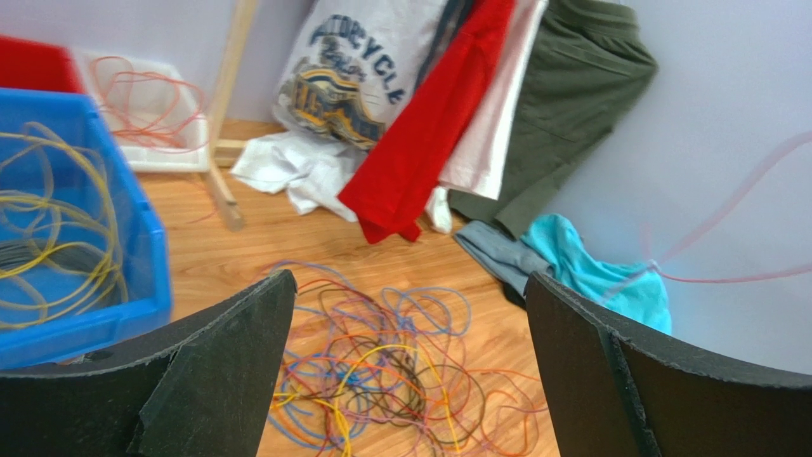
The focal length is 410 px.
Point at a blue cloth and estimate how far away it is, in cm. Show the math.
Pixel: (590, 277)
Edges: (527, 230), (669, 311)
Size in the image = sqrt((669 - 527)**2 + (311 - 230)**2) = 163 px
Actual size ~ 27.4 cm
Depth = focal length * actual size / size in the image = 410 * 27.4 / 163 = 68.9 cm
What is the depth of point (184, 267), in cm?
45.1
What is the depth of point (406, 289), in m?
0.597
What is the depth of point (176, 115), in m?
0.579
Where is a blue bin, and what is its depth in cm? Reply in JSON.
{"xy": [80, 332], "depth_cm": 30.6}
